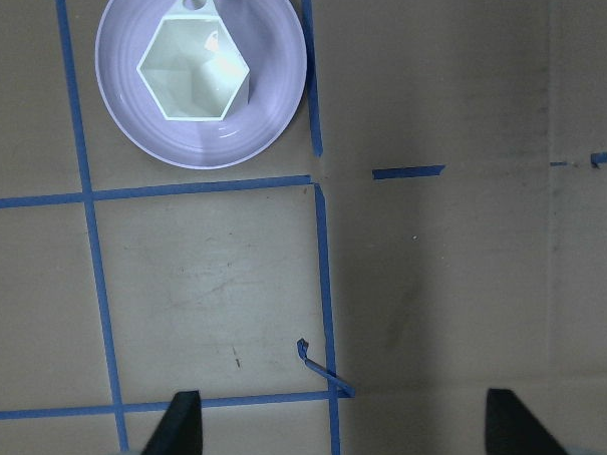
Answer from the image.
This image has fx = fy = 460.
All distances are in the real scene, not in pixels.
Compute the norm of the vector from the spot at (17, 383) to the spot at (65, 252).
Close to 6.5 in.

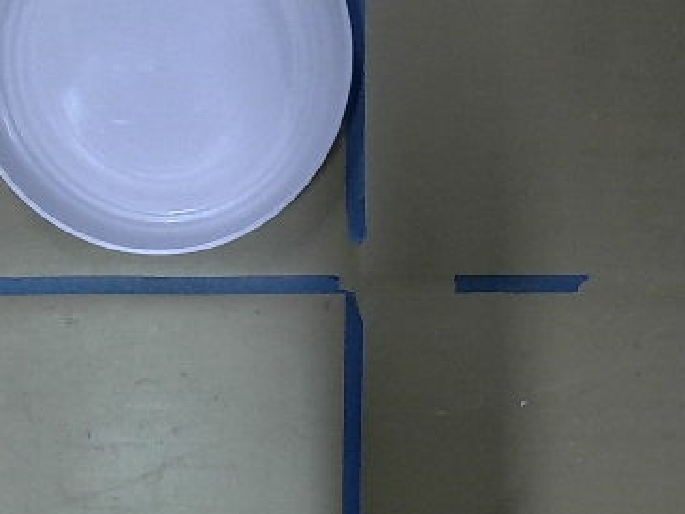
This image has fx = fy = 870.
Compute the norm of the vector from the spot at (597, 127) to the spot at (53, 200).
Close to 11.6 in.

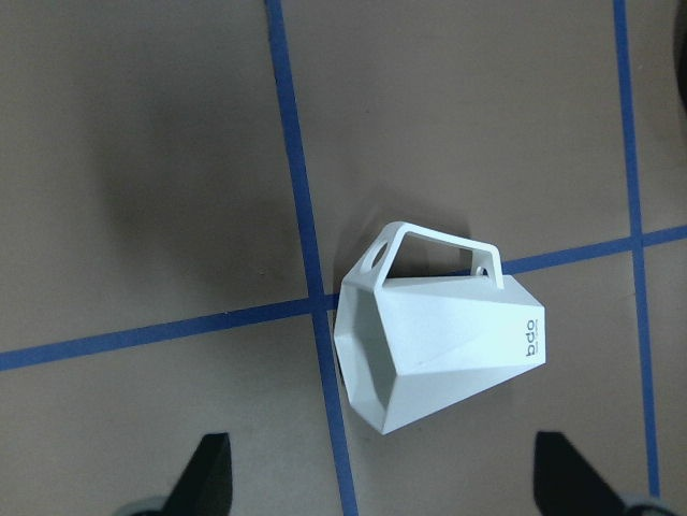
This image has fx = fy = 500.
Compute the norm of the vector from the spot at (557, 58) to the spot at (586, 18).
Close to 1.4 in.

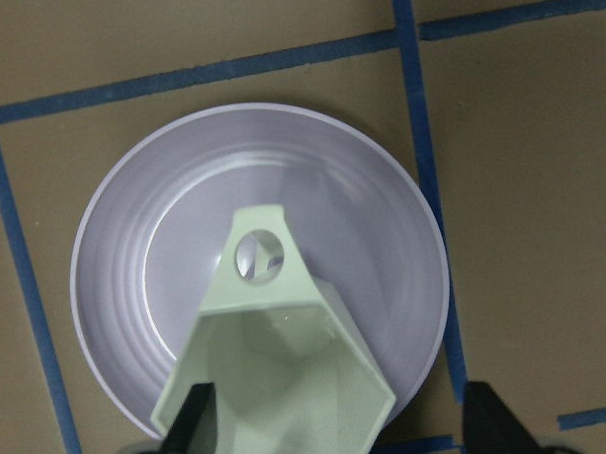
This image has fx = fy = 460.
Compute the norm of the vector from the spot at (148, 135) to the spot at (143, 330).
Close to 4.3 in.

